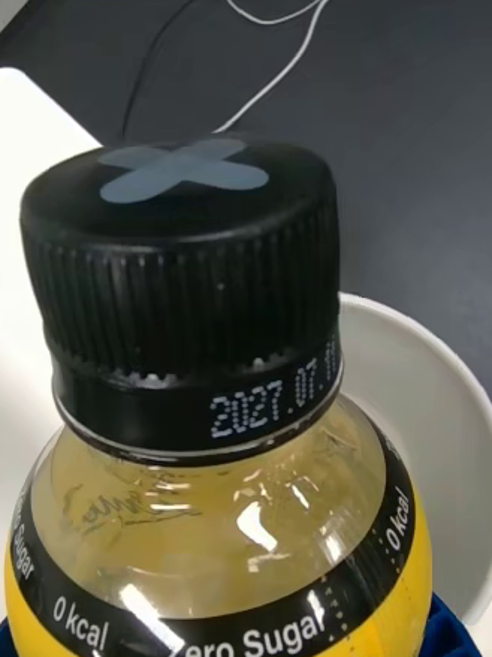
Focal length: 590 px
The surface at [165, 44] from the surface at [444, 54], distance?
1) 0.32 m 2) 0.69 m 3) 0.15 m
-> 2
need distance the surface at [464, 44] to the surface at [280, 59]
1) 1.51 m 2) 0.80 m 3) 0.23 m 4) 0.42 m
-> 4
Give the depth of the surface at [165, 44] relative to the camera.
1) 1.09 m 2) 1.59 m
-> 2
